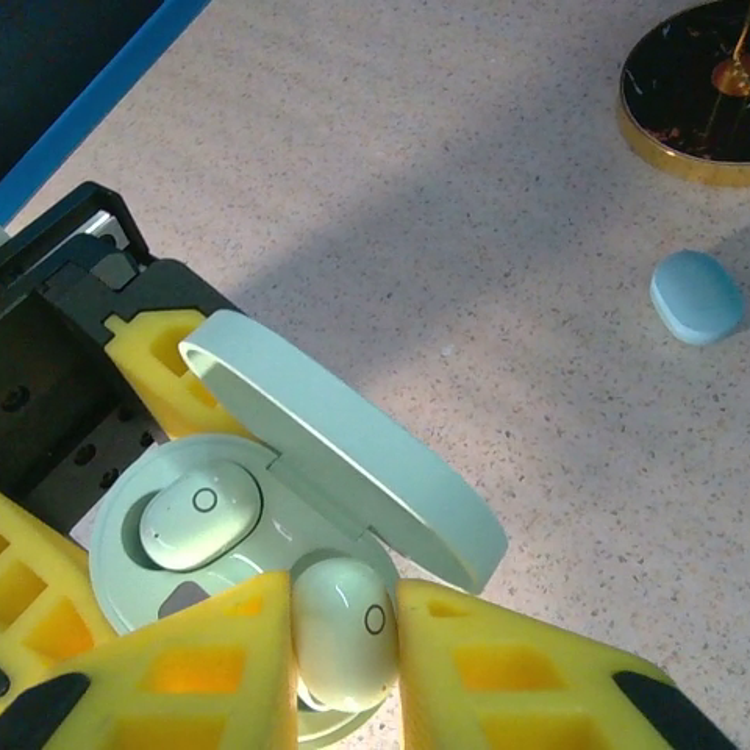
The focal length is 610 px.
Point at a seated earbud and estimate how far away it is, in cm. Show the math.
Location: (199, 516)
Edges: (147, 552), (255, 480)
Apparent span = √((255 - 147)² + (552 - 480)²) = 130 px
Physical span ≈ 2.2 cm
Distance = focal length · physical span / apparent span = 610 · 2.2 / 130 = 10.3 cm
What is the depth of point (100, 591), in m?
0.104
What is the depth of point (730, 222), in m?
0.403
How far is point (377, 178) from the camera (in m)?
0.501
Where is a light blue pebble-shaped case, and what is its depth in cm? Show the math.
Location: (697, 296)
Edges: (668, 256), (722, 337)
Apparent span = √((722 - 668)² + (337 - 256)²) = 97 px
Physical span ≈ 5.9 cm
Distance = focal length · physical span / apparent span = 610 · 5.9 / 97 = 37.1 cm
